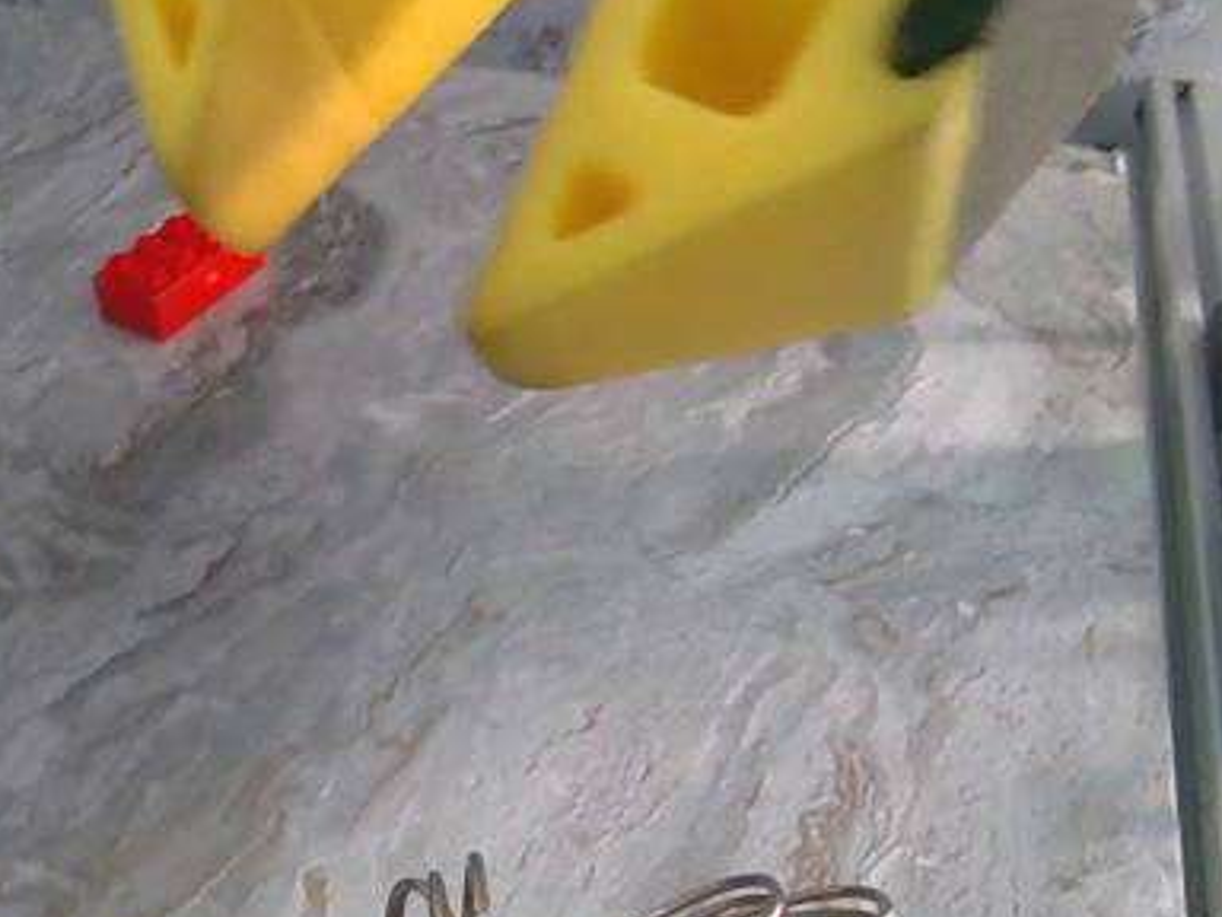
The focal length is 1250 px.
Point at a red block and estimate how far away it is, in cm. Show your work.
Location: (176, 275)
Opposite edges: (146, 236), (201, 314)
Apparent span = sqrt((201 - 146)**2 + (314 - 236)**2) = 95 px
True span ~ 3.6 cm
Depth = focal length * true span / apparent span = 1250 * 3.6 / 95 = 47.4 cm
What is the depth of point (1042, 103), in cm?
9.6
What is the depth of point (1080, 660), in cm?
34.8
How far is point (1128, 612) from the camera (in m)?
0.360
